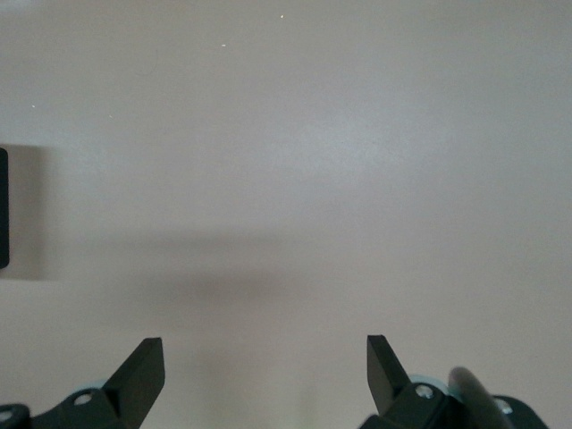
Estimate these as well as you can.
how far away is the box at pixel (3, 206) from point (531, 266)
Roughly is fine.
99 cm.
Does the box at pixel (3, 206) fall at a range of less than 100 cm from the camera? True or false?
True.
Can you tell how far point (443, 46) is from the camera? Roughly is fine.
61 cm.
